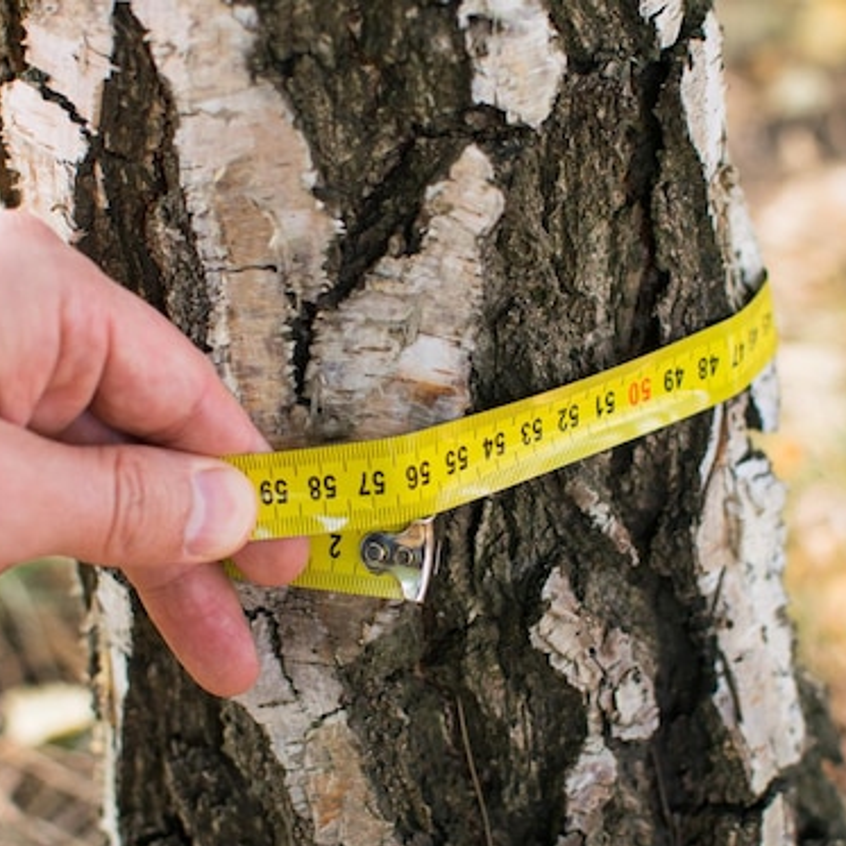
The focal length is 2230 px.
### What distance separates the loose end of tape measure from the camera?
502 mm.

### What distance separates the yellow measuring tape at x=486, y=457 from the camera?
491 mm.

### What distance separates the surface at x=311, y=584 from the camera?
507 mm.

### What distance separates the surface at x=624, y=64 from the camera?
478 mm.

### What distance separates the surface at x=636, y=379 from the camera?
503 mm.

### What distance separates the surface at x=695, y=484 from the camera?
525 mm.

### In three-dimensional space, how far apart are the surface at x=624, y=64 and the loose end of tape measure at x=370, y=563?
124 mm.

